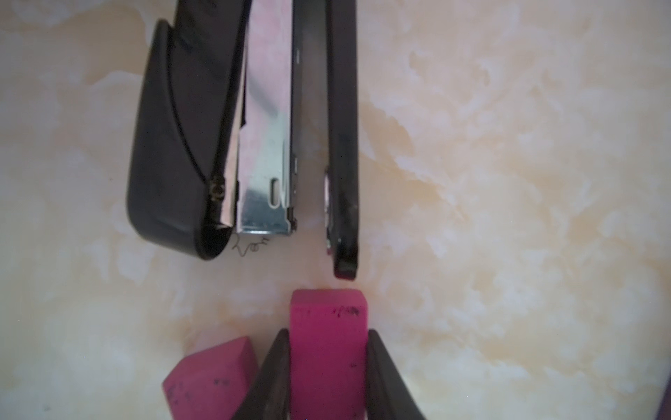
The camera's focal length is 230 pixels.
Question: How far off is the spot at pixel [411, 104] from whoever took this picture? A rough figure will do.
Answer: The depth of the spot at pixel [411, 104] is 0.10 meters.

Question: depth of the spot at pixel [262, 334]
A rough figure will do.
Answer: Relative to the camera, the spot at pixel [262, 334] sits at a depth of 0.10 meters.

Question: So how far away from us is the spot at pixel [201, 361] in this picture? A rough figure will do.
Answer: The distance from the camera to the spot at pixel [201, 361] is 0.09 meters.

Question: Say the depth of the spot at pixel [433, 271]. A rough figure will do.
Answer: The spot at pixel [433, 271] lies at roughly 0.10 meters from the camera.

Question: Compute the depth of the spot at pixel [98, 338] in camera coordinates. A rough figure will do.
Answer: Along the camera's viewing axis, the spot at pixel [98, 338] is 0.09 meters out.

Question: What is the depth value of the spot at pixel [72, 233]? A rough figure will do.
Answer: The camera is separated from the spot at pixel [72, 233] by 0.09 meters.

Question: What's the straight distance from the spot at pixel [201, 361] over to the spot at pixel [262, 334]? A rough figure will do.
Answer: Between the spot at pixel [201, 361] and the spot at pixel [262, 334], the distance is 0.02 meters.

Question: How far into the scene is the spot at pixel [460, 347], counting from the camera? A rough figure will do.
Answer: The distance between the lens and the spot at pixel [460, 347] is 0.10 meters.

